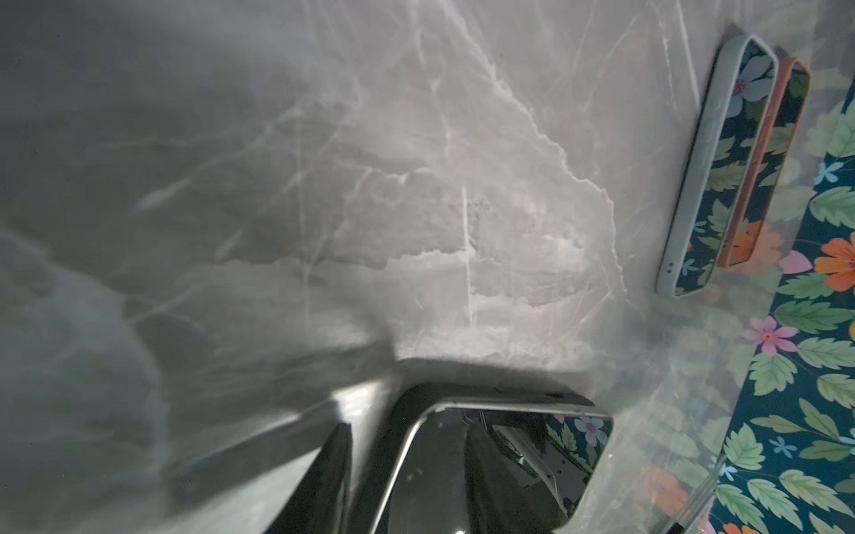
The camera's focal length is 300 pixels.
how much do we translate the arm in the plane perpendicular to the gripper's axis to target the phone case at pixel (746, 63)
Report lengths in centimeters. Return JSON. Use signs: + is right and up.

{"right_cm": 19.9, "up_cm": 11.1}

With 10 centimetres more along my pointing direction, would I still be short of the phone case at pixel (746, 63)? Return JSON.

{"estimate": true}

